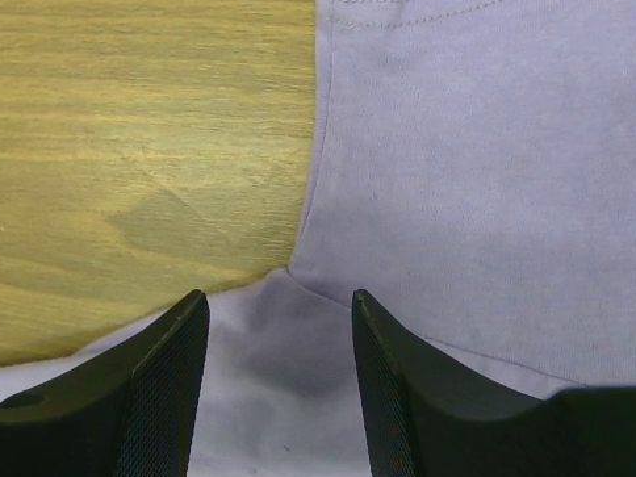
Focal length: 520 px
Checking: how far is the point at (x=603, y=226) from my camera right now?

0.158 m

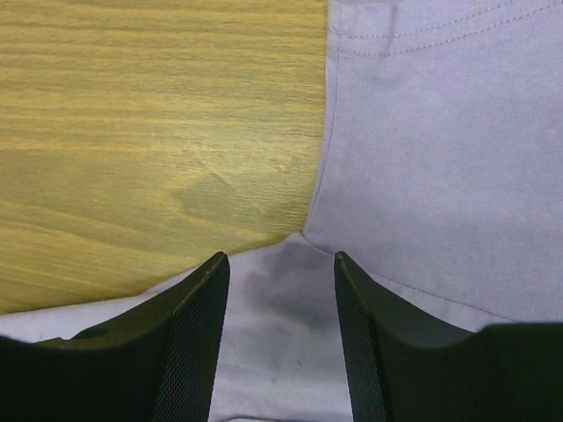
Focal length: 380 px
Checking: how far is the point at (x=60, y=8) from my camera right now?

0.193 m

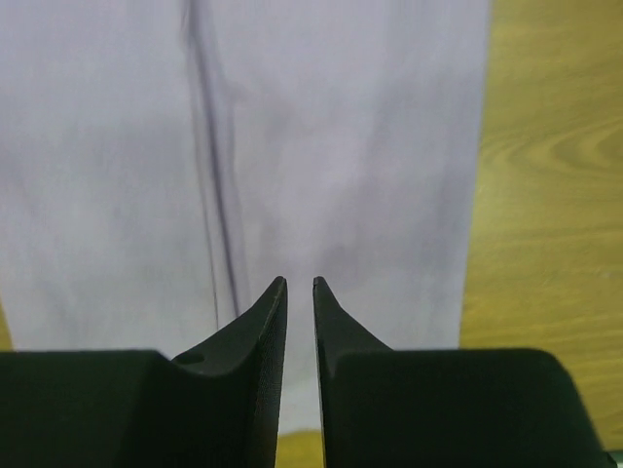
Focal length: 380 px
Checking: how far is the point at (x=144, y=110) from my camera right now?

0.166 m

